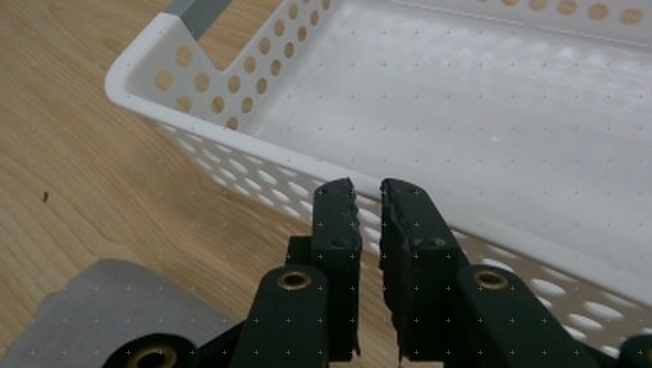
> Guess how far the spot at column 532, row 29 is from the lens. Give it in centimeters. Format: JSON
{"answer_cm": 22.0}
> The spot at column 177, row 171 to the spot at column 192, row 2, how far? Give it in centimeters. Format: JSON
{"answer_cm": 9.0}
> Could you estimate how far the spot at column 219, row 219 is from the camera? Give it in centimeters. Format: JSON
{"answer_cm": 20.6}
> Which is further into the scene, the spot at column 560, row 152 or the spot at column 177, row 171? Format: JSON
{"answer": "spot at column 177, row 171"}
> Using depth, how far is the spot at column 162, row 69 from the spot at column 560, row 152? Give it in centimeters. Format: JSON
{"answer_cm": 17.4}
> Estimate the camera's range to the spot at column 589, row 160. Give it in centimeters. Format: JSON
{"answer_cm": 17.6}
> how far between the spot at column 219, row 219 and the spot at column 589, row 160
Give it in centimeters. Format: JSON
{"answer_cm": 17.0}
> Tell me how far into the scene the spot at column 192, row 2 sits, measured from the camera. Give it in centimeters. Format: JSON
{"answer_cm": 17.6}
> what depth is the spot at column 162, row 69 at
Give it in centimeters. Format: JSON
{"answer_cm": 17.3}
